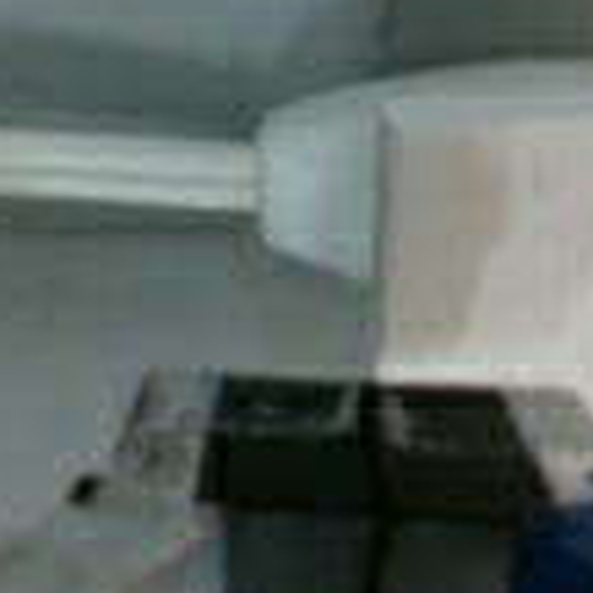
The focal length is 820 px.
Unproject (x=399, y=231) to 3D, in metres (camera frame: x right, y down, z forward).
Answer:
(0.008, -0.005, 0.067)

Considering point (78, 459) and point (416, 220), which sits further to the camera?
point (78, 459)

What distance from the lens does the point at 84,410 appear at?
0.11 metres

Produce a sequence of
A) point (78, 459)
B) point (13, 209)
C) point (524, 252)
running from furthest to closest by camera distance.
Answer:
point (78, 459) → point (13, 209) → point (524, 252)

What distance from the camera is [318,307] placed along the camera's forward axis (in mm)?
101

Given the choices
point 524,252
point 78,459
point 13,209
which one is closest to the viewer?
point 524,252

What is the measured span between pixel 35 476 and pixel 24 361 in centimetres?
2.0

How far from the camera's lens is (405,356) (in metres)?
0.07

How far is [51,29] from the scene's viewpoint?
85mm

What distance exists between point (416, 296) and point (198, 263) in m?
0.04

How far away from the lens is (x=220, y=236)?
97mm

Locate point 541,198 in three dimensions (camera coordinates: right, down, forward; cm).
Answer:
(1.9, -0.8, 6.4)

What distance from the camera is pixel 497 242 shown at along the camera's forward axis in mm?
66

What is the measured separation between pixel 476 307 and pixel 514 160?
13 mm

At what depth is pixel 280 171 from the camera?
0.08 m

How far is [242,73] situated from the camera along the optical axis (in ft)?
0.28

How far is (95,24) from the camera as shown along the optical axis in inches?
3.31

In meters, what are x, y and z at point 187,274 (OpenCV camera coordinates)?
(-0.013, -0.003, 0.100)

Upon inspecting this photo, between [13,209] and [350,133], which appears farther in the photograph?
[13,209]

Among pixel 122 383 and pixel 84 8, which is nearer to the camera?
pixel 84 8

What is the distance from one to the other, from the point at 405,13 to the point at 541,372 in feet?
0.12
